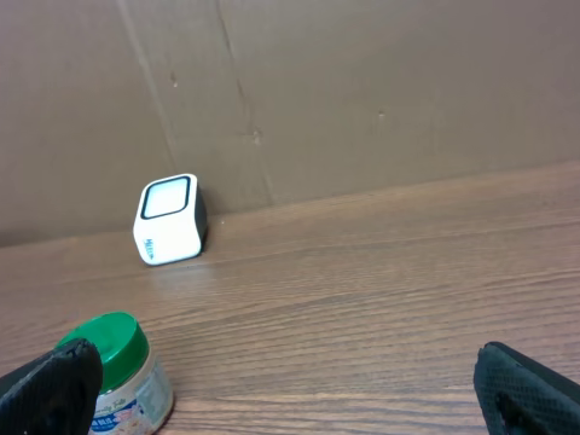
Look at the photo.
- What distance separates the point at <111, 45> from the camera? Roughly is fine.
- About 58 cm
- Would you say the point at <454, 399> or the point at <334, 79> is farther from the camera?
- The point at <334, 79>
- Of the point at <344, 174> and the point at <425, 381>, which lies nearer to the camera?
- The point at <425, 381>
- Estimate the distance between the camera and the point at <555, 65>. Roughly is fine.
- About 50 cm
- Is the point at <330, 219> more than 30 cm from where the picture was taken? Yes or no?
- Yes
- What distance separates the point at <330, 219> from the point at <454, 399>? Roughly is fine.
- About 32 cm
